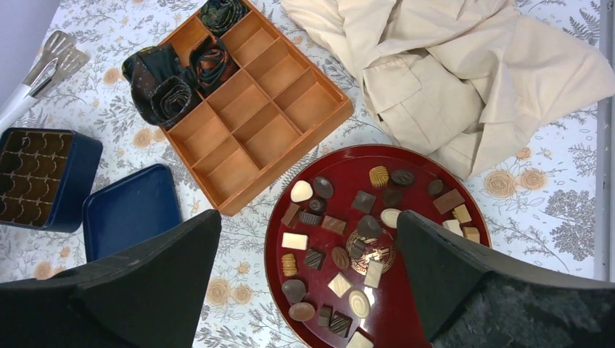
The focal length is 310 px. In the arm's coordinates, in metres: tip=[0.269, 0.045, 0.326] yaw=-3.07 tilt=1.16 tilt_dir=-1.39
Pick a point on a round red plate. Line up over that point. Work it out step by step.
Round red plate: at (391, 325)
Where the gripper would land: (362, 249)
Offset right in the image: about 0.033 m
Offset up in the image: about -0.099 m
Image right, in the arm's axes = (cos(yaw), sin(yaw)) = (cos(-3.07), sin(-3.07)) = (-0.997, -0.072)
Image up, in the arm's axes = (-sin(yaw), cos(yaw)) = (0.072, -0.997)
Move = offset right * image right + offset up * image up = 0.033 * (-0.997, -0.072) + (-0.099) * (0.072, -0.997) = (-0.040, 0.096) m
New position = tip + move = (0.269, 0.045) + (-0.040, 0.096) = (0.229, 0.141) m
Distance to move = sqrt((-0.040)^2 + 0.096^2) = 0.104 m
Already lined up (within 0.02 m)? 0.104 >= 0.02, so no
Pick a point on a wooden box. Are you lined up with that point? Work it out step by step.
Wooden box: at (259, 122)
Where the gripper would land: (362, 249)
Offset right in the image: about -0.160 m
Offset up in the image: about 0.206 m
Image right, in the arm's axes = (cos(yaw), sin(yaw)) = (cos(-3.07), sin(-3.07)) = (-0.997, -0.072)
Image up, in the arm's axes = (-sin(yaw), cos(yaw)) = (0.072, -0.997)
Move = offset right * image right + offset up * image up = -0.160 * (-0.997, -0.072) + 0.206 * (0.072, -0.997) = (0.174, -0.194) m
New position = tip + move = (0.269, 0.045) + (0.174, -0.194) = (0.443, -0.149) m
Distance to move = sqrt(0.174^2 + (-0.194)^2) = 0.261 m
Lined up (within 0.02 m)? 0.261 >= 0.02, so no
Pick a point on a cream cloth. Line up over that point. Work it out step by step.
Cream cloth: at (471, 74)
Where the gripper would land: (362, 249)
Offset right in the image: about 0.160 m
Offset up in the image: about 0.229 m
Image right, in the arm's axes = (cos(yaw), sin(yaw)) = (cos(-3.07), sin(-3.07)) = (-0.997, -0.072)
Image up, in the arm's axes = (-sin(yaw), cos(yaw)) = (0.072, -0.997)
Move = offset right * image right + offset up * image up = 0.160 * (-0.997, -0.072) + 0.229 * (0.072, -0.997) = (-0.143, -0.240) m
New position = tip + move = (0.269, 0.045) + (-0.143, -0.240) = (0.126, -0.195) m
Distance to move = sqrt((-0.143)^2 + (-0.240)^2) = 0.279 m
Already lined up (within 0.02 m)? 0.279 >= 0.02, so no
